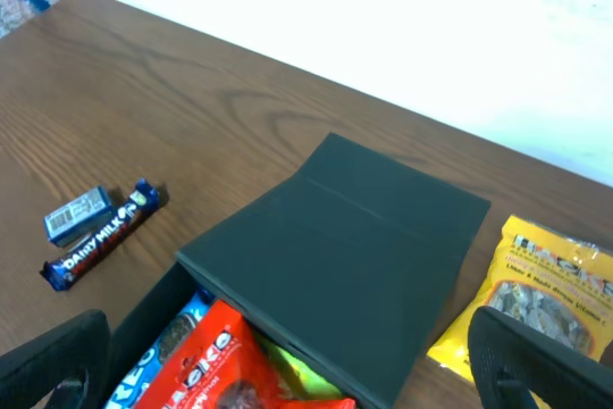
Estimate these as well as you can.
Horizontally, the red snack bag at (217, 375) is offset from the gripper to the left.
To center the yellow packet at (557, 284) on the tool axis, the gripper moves 23.0 cm to the right and 12.0 cm down.
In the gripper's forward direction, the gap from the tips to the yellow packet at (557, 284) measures 18.2 cm.
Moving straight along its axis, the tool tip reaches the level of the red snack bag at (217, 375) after 12.3 cm.
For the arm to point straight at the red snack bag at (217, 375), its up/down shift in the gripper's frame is 15.9 cm down.
